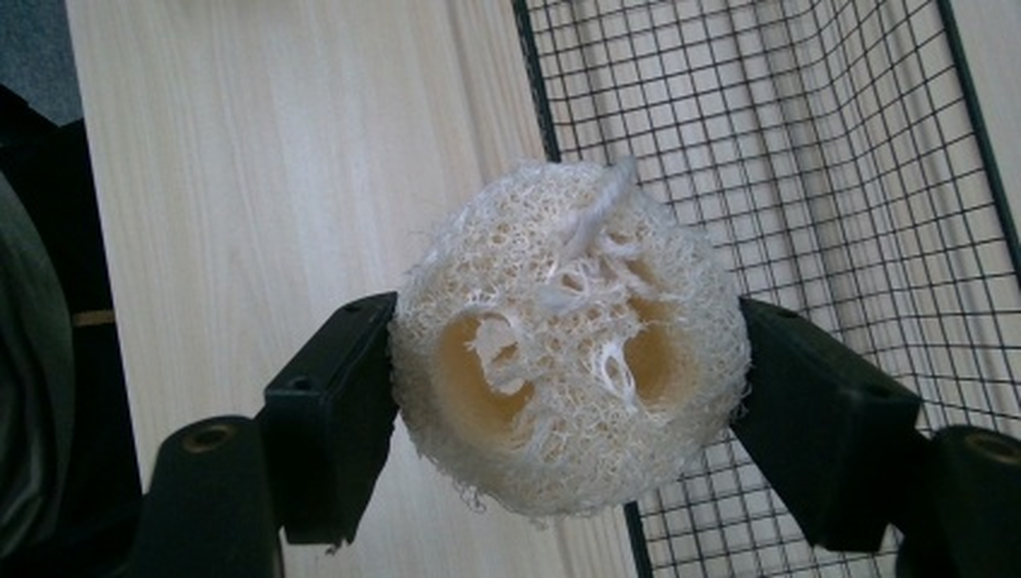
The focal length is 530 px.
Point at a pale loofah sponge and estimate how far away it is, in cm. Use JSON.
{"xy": [569, 340], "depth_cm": 7.8}
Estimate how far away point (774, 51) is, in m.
0.262
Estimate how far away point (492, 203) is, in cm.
8.2
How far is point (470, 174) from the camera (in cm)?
27.1
